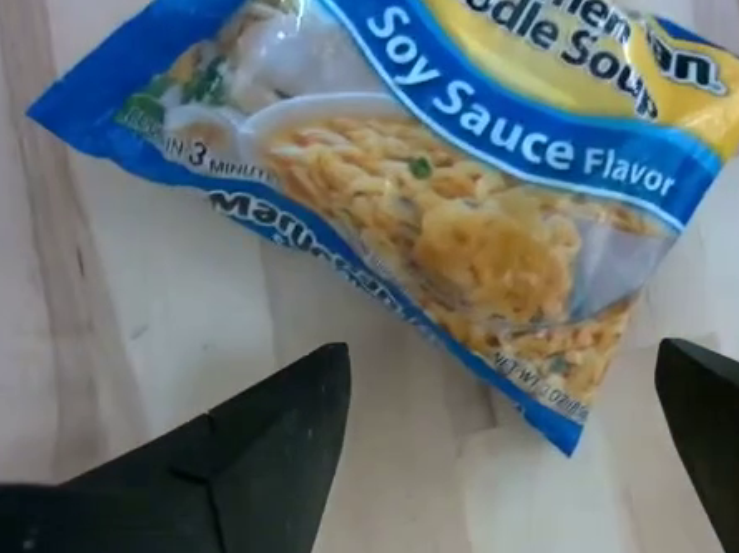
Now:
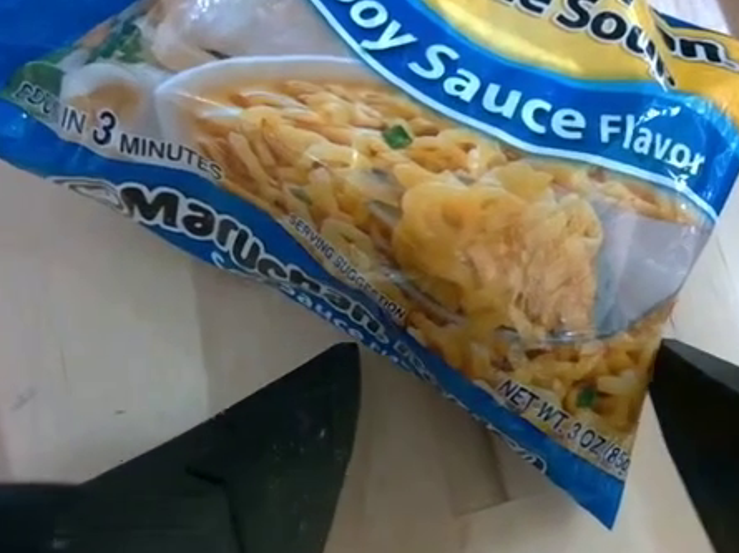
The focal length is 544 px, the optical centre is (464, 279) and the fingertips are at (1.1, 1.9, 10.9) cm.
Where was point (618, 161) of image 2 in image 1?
[598, 188]
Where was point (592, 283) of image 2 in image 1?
[568, 282]
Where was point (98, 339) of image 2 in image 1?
[192, 293]
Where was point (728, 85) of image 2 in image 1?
[708, 110]
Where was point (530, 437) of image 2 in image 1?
[512, 392]
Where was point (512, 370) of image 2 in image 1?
[501, 345]
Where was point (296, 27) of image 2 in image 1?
[342, 64]
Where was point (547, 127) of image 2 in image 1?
[541, 158]
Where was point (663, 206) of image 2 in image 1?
[633, 222]
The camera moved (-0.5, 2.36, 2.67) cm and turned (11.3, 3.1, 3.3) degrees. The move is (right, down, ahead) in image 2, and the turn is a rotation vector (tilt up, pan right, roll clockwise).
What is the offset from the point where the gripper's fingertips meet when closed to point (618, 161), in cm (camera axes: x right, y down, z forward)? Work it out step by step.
In image 1: (598, 188)
Lens distortion: small
Corrected for the turn = (598, 188) rotated by (-11.3, -3.1, -3.3) degrees = (563, 290)
Parallax in y = 290 - 161 = 129 px
Pixels from centre = 290 - 279 = 11 px
Depth = (focal length · move down - pixels from centre · move ahead) / parallax = (544 · 2.36 - 11 · 2.67) / 129 = (1283.84 - 29.37) / 129 = 1254.47 / 129 = 9.7 cm
Right of the camera = (x - centre x) · depth / focal length = (618 - 464) · 9.7 / 544 = 2.7 cm
Down from the camera = (y - centre y) · depth / focal length = (161 - 279) · 9.7 / 544 = -2.1 cm
Offset = (right, down, depth) - fingertips = (2.7, -2.1, 9.7) - (1.1, 1.9, 10.9) = (1.6, -4.0, -1.2) cm
Is that point where the fingertips would close? no
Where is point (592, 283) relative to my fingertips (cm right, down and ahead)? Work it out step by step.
In image 1: (568, 282)
Lens distortion: small
Corrected for the turn = (568, 282) rotated by (-11.3, -3.1, -3.3) degrees = (543, 385)
Parallax in y = 385 - 283 = 102 px
Pixels from centre = 385 - 279 = 106 px
Depth = (focal length · move down - pixels from centre · move ahead) / parallax = (544 · 2.36 - 106 · 2.67) / 102 = (1283.84 - 283.02) / 102 = 1000.82 / 102 = 9.8 cm
Right of the camera = (x - centre x) · depth / focal length = (592 - 464) · 9.8 / 544 = 2.3 cm
Down from the camera = (y - centre y) · depth / focal length = (283 - 279) · 9.8 / 544 = 0.1 cm
Offset = (right, down, depth) - fingertips = (2.3, 0.1, 9.8) - (1.1, 1.9, 10.9) = (1.2, -1.8, -1.1) cm
Is that point where the fingertips would close? no
